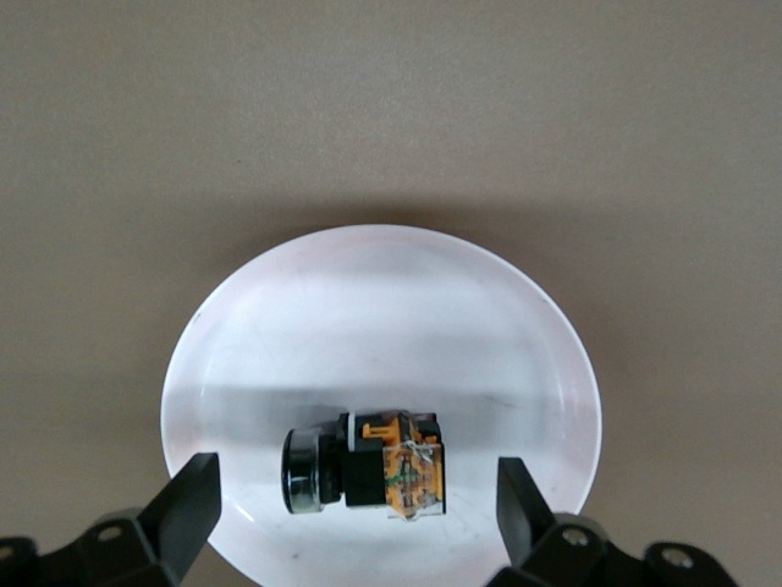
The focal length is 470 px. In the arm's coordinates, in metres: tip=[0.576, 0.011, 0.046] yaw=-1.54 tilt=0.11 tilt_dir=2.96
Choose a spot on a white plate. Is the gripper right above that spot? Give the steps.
White plate: at (359, 318)
Going straight down, the gripper lands at: (371, 401)
Offset right in the image: about -0.004 m
Offset up in the image: about 0.040 m
Image right, in the arm's axes = (cos(yaw), sin(yaw)) = (cos(-1.54), sin(-1.54)) = (0.031, -1.000)
Image up, in the arm's axes = (-sin(yaw), cos(yaw)) = (1.000, 0.031)
Move = offset right * image right + offset up * image up = -0.004 * (0.031, -1.000) + 0.040 * (1.000, 0.031) = (0.040, 0.005) m
Target = tip + move = (0.576, 0.011) + (0.040, 0.005) = (0.616, 0.016) m
Length of the move = sqrt(0.040^2 + 0.005^2) = 0.040 m
Lined up (within 0.02 m)? 0.040 >= 0.02, so no
